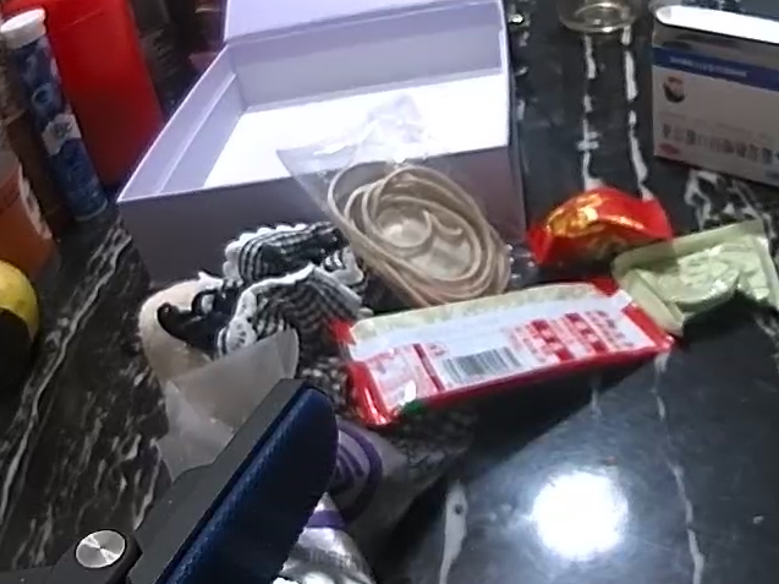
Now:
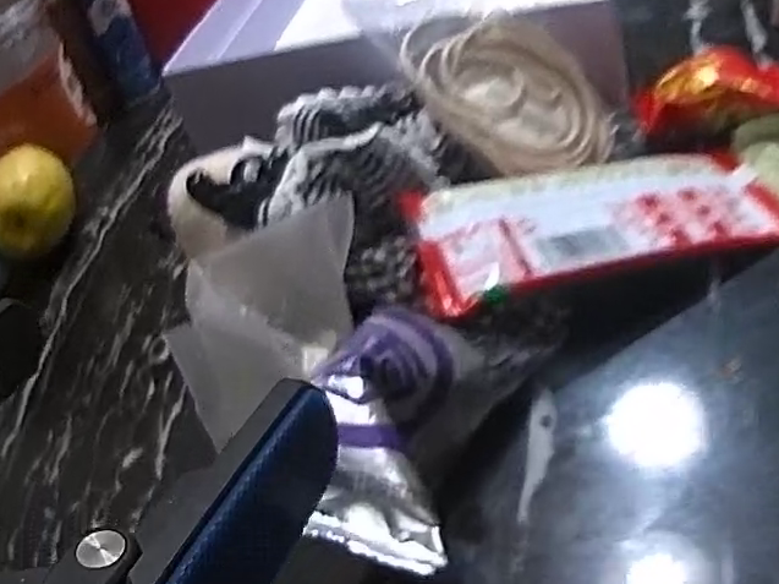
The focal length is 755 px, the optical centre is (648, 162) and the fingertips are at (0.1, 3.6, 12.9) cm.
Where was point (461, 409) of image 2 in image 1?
[388, 501]
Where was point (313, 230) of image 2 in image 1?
[265, 360]
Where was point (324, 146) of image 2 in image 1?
[268, 282]
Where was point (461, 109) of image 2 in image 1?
[380, 247]
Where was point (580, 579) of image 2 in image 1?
out of view
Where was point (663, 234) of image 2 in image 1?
[550, 353]
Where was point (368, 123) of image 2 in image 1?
[303, 259]
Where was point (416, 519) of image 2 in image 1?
[358, 582]
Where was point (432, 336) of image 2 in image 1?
[363, 440]
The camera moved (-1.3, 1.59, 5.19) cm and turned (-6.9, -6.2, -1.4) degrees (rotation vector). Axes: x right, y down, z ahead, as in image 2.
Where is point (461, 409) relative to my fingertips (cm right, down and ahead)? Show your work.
Match in image 1: (388, 501)
Lens distortion: too large to triangulate
Depth ~ 19.6 cm
Right of the camera ~ -5.2 cm
Down from the camera ~ 6.8 cm
From the fingertips = (right, down, depth) - fingertips = (-5.2, 6.8, 19.6) - (0.1, 3.6, 12.9) = (-5.3, 3.2, 6.7) cm
Is that point where the fingertips would close? no
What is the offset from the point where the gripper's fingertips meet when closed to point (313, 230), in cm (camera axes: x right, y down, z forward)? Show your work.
Match in image 1: (265, 360)
Lens distortion: too large to triangulate
Depth ~ 17.8 cm
Right of the camera ~ -8.5 cm
Down from the camera ~ 1.7 cm
From the fingertips = (right, down, depth) - fingertips = (-8.5, 1.7, 17.8) - (0.1, 3.6, 12.9) = (-8.6, -1.9, 4.9) cm
Is that point where the fingertips would close? no
